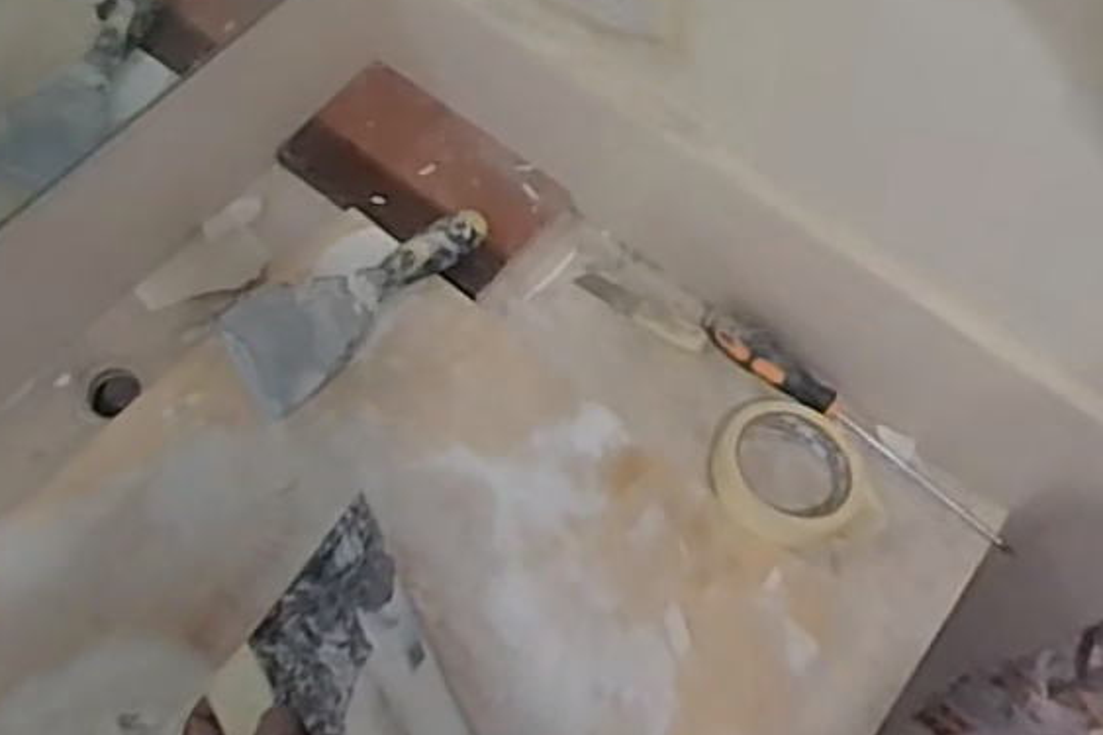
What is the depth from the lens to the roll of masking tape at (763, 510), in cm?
80.0
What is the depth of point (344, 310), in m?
0.832
